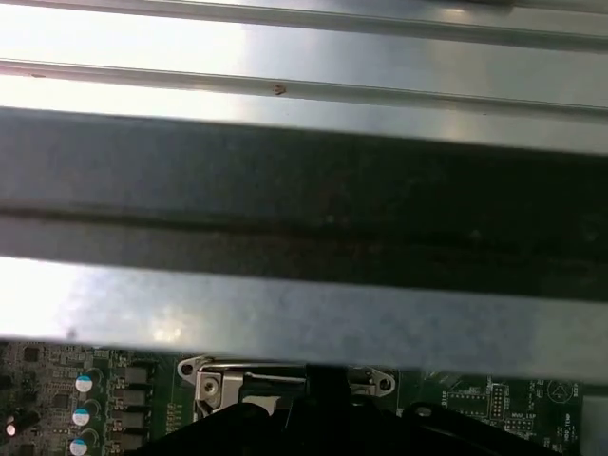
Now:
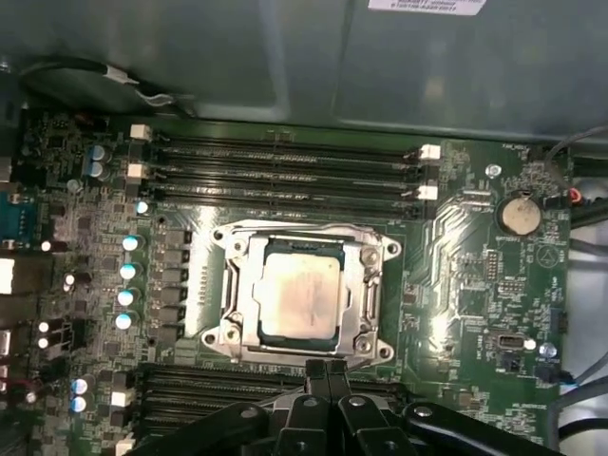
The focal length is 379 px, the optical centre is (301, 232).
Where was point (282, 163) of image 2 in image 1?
hidden
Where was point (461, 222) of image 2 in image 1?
hidden
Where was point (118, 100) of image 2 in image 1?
hidden
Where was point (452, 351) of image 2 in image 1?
out of view
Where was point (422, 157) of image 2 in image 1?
hidden
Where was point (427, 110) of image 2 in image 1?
hidden
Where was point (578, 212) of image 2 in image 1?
hidden
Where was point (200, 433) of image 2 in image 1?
on the gripper
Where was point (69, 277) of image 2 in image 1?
[10, 428]
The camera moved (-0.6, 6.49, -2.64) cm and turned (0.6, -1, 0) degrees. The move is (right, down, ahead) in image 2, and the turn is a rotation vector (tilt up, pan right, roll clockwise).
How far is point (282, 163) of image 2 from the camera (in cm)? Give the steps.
Match in image 1: hidden, so can't triangulate
Depth by eye: about 20.2 cm
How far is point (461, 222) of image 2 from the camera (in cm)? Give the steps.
Match in image 1: hidden, so can't triangulate
Depth by eye: about 20.3 cm
